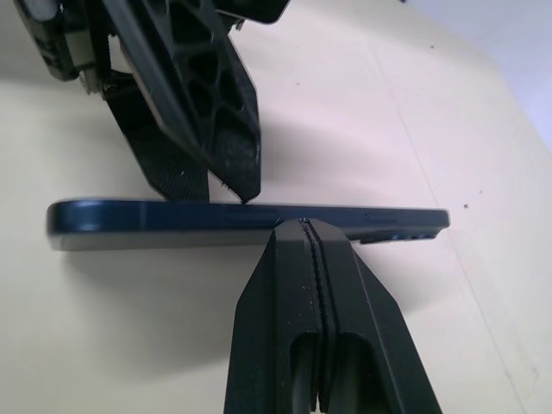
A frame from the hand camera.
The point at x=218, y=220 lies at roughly 0.095 m from the camera.
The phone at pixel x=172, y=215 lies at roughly 0.089 m from the camera.
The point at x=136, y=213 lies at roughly 0.087 m from the camera.
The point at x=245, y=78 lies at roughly 0.092 m from the camera.
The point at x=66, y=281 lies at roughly 0.127 m from the camera.
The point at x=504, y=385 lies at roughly 0.201 m from the camera.
